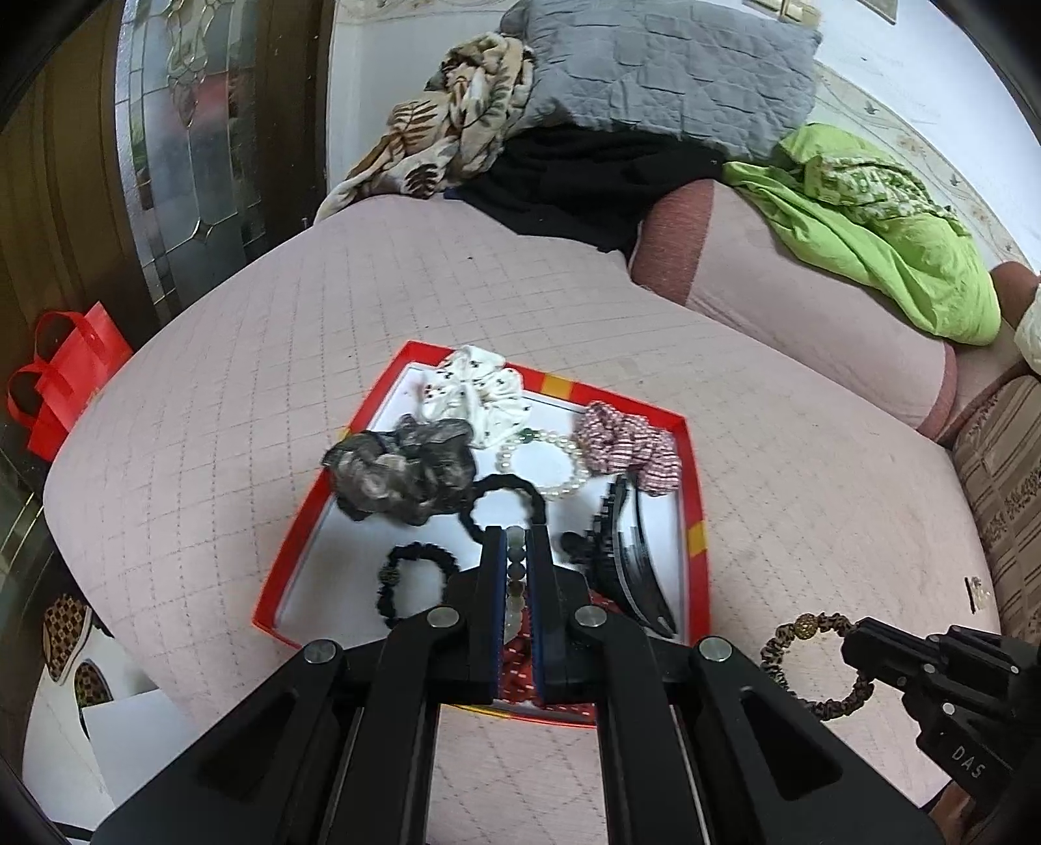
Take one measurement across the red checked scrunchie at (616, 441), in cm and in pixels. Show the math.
True size ≈ 9.0 cm
Edges: (577, 427), (680, 469)
Apparent size = √((680 − 577)² + (469 − 427)²) = 111 px
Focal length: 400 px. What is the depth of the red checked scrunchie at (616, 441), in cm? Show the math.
Distance = focal length × true size / apparent size = 400 × 9.0 / 111 = 32.4 cm
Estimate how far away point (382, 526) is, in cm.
24.9
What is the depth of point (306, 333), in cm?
37.8
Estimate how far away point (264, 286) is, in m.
0.434
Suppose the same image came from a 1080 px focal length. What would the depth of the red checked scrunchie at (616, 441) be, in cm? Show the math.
Distance = focal length × true size / apparent size = 1080 × 9.0 / 111 = 87.6 cm
